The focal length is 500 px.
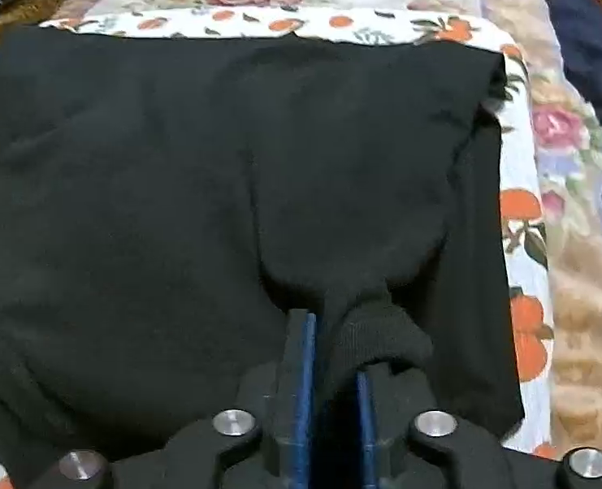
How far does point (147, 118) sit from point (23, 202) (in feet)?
0.275

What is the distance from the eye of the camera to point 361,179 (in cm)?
21.7

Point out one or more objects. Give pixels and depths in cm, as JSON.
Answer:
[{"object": "black garment", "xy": [141, 173], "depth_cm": 23.8}]

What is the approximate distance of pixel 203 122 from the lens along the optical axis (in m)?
0.260

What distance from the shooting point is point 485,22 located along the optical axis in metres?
0.368

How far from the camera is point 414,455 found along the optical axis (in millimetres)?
77

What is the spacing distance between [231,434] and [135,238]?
0.149m

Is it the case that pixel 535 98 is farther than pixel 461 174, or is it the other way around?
pixel 535 98

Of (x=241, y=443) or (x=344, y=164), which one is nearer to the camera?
(x=241, y=443)

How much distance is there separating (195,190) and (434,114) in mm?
122

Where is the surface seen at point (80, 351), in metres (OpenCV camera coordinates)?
(-0.083, 0.042, 0.178)

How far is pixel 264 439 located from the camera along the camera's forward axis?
78 millimetres

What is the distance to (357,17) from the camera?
1.279ft

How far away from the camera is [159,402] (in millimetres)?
166

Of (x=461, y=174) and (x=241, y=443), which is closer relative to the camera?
(x=241, y=443)

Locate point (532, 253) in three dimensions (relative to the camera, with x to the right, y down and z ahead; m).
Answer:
(0.102, 0.005, 0.210)

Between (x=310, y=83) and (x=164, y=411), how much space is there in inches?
7.37

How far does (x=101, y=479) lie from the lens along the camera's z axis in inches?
2.64
